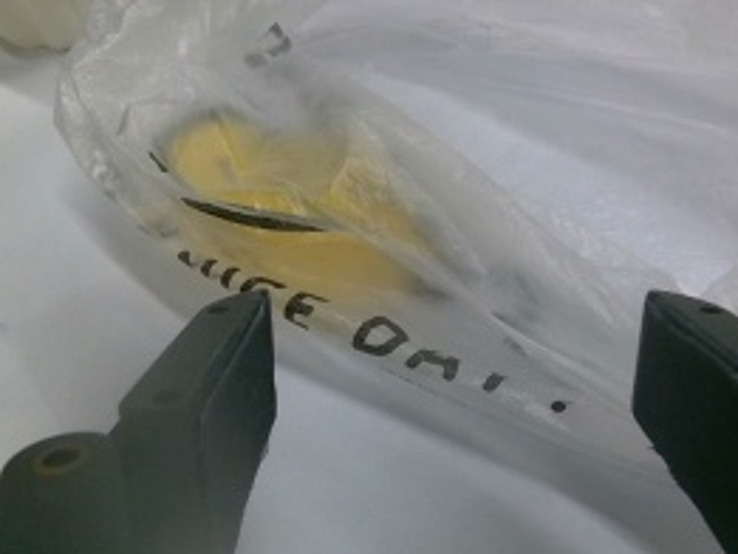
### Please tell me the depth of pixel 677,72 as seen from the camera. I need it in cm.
Roughly 24.9 centimetres from the viewpoint.

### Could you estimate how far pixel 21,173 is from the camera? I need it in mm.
257 millimetres or so.

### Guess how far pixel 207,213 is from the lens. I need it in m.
I'd say 0.194 metres.

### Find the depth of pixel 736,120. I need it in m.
Around 0.227 metres.

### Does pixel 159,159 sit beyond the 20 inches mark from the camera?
No.

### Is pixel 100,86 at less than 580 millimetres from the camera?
Yes.

